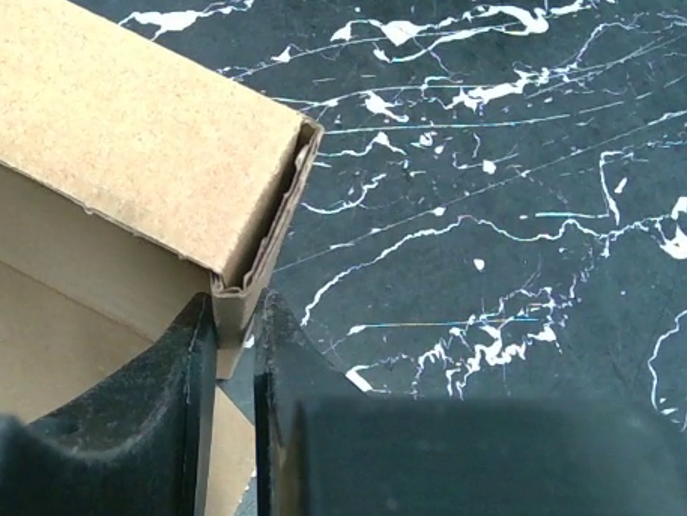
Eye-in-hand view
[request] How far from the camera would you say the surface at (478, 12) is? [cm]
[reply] About 33.4 centimeters.
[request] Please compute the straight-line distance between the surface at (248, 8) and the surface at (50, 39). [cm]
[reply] About 21.2 centimeters.
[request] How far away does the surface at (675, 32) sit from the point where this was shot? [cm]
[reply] About 37.1 centimeters.
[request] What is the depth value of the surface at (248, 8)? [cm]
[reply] About 29.4 centimeters.
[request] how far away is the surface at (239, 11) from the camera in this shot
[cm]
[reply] About 29.1 centimeters.
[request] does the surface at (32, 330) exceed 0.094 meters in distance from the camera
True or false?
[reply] True.
